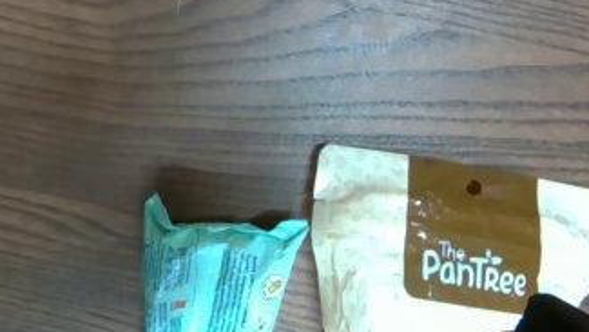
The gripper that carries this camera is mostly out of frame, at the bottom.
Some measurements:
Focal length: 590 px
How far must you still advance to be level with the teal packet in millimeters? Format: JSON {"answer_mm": 138}
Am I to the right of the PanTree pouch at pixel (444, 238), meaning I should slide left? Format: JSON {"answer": false}
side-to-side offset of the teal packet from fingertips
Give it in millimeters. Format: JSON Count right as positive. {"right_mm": -7}
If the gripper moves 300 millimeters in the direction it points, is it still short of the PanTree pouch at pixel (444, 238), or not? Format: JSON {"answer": false}
